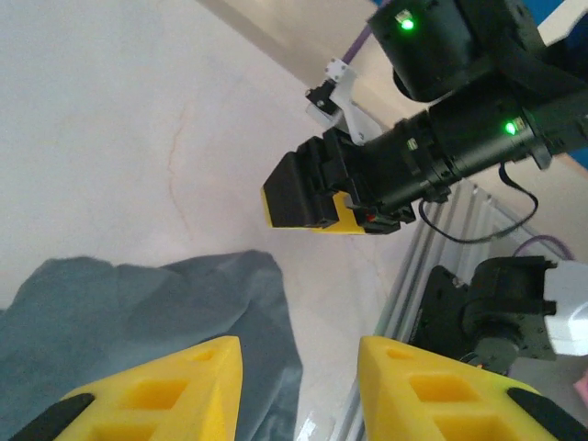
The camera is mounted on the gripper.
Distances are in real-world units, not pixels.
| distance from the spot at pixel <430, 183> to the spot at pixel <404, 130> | 4 centimetres |
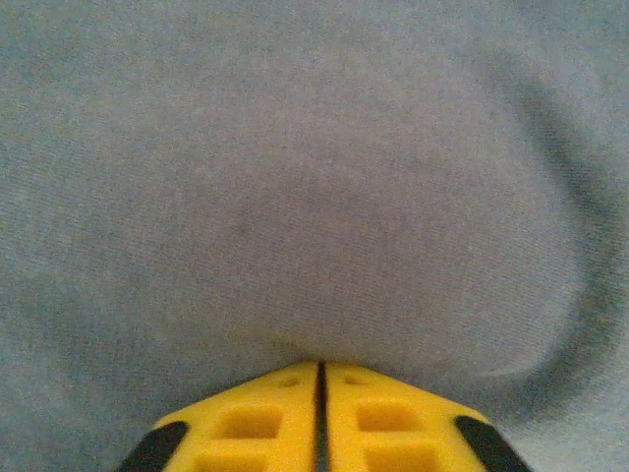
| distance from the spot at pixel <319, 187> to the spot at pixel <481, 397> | 6 centimetres |
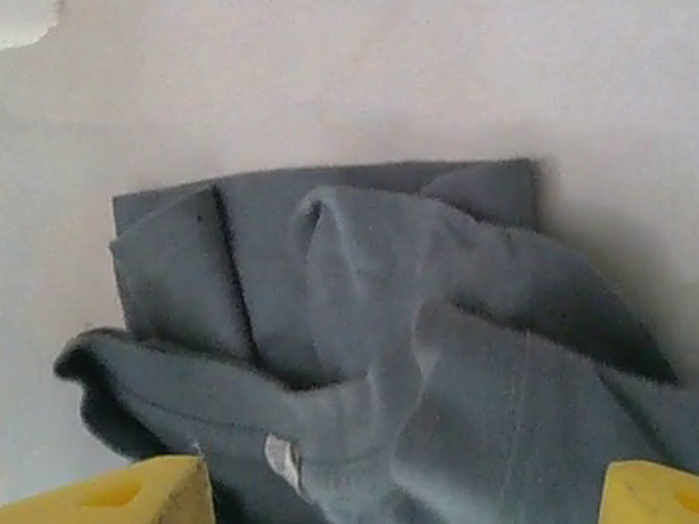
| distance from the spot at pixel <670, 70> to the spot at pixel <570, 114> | 3 centimetres |
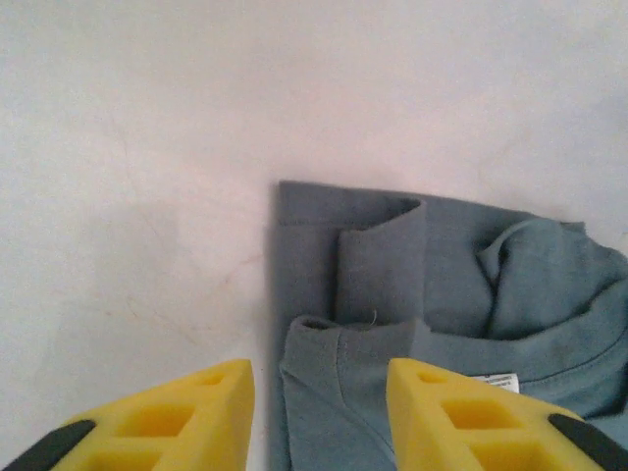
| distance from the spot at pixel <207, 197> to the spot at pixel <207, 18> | 7 centimetres |
